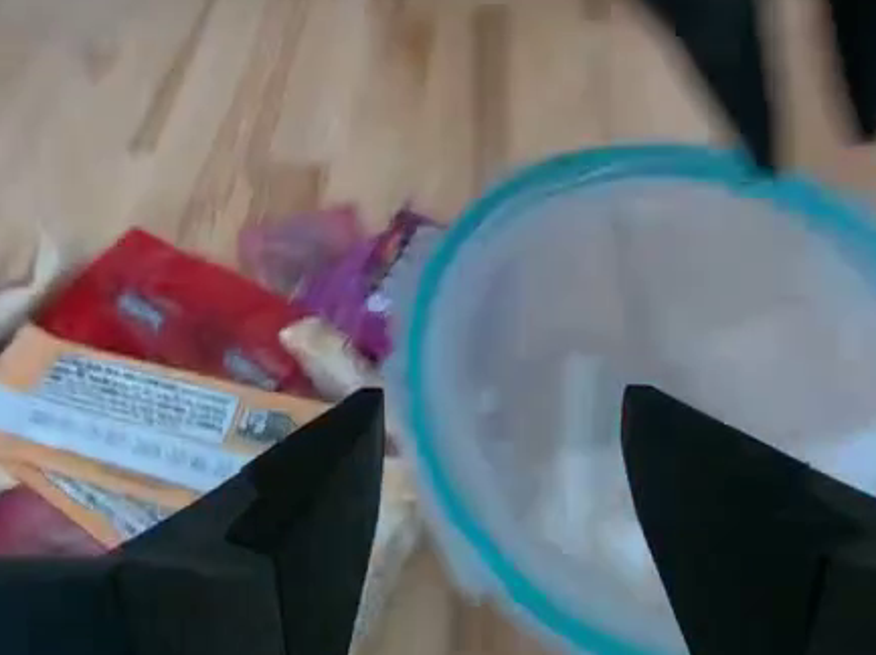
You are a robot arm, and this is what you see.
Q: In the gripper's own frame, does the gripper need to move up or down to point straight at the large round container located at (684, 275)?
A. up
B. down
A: B. down
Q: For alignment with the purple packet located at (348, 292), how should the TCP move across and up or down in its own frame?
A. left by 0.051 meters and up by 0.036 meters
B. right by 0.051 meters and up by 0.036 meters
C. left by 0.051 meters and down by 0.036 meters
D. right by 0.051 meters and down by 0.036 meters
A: C. left by 0.051 meters and down by 0.036 meters
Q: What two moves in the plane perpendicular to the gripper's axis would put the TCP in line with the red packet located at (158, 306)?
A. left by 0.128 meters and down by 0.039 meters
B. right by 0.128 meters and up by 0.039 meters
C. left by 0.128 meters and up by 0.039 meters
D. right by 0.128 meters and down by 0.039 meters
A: A. left by 0.128 meters and down by 0.039 meters
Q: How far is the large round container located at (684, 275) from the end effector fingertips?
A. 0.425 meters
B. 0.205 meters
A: B. 0.205 meters
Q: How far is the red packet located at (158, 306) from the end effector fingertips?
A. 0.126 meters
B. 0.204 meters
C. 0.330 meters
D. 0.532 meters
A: B. 0.204 meters
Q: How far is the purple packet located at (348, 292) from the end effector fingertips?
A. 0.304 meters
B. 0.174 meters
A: B. 0.174 meters
